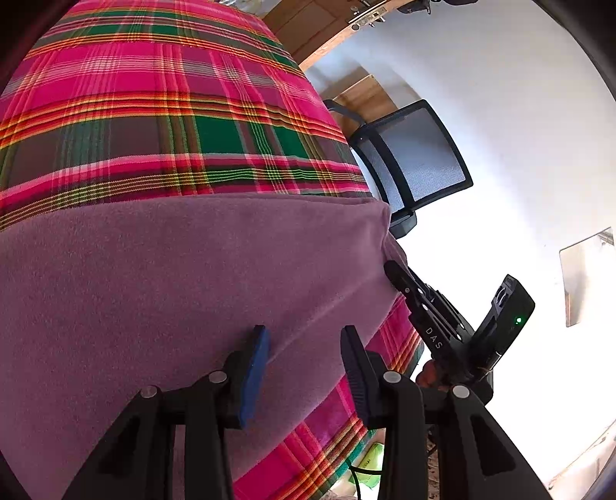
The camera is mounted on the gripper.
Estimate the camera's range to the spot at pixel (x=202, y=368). 3.9 inches
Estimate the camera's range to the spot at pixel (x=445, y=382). 7.0 inches
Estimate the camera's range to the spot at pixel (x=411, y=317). 7.5 inches
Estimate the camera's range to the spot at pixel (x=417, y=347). 10.5 inches
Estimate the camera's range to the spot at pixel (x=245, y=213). 5.0 inches
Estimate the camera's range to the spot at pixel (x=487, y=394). 5.6 inches
